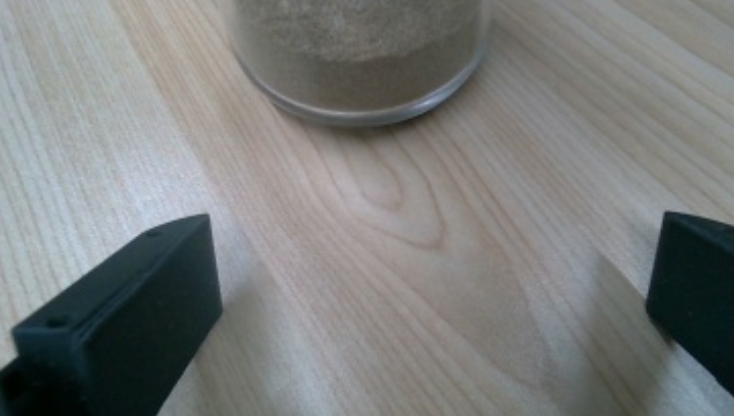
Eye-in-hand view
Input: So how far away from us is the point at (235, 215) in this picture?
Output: 13.9 cm
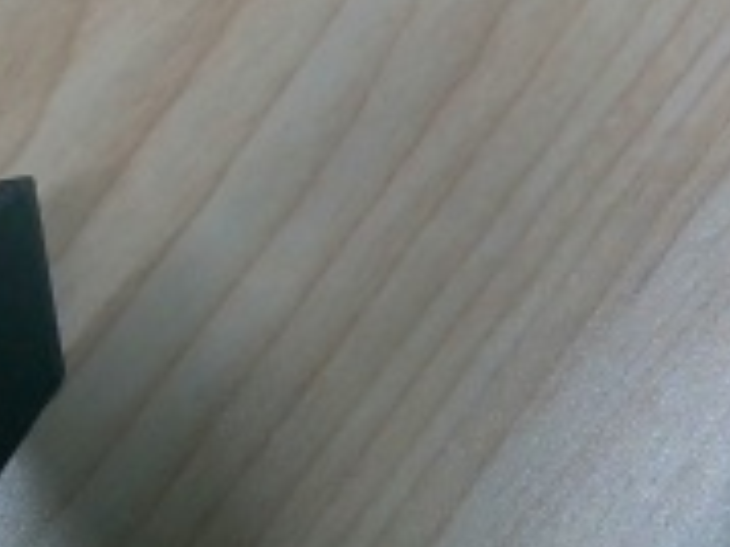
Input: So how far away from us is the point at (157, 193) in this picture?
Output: 14.2 cm
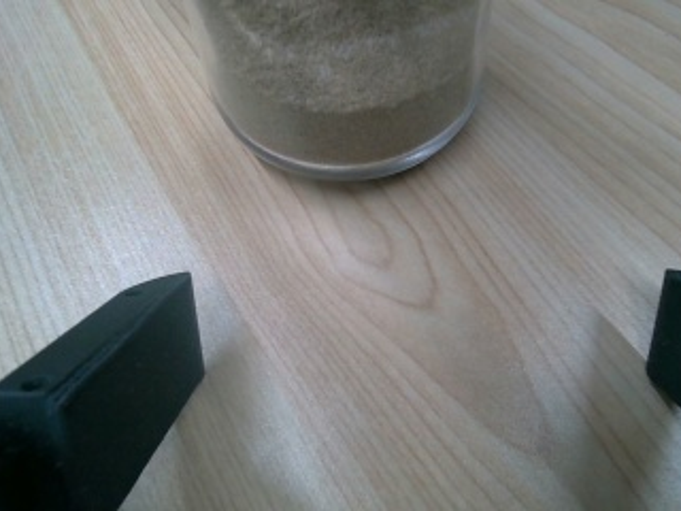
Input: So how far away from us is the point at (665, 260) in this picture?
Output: 13.3 cm
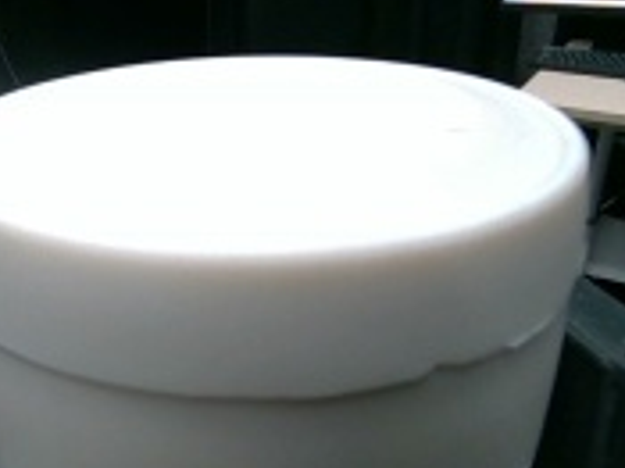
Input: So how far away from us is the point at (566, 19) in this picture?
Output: 188.6 cm
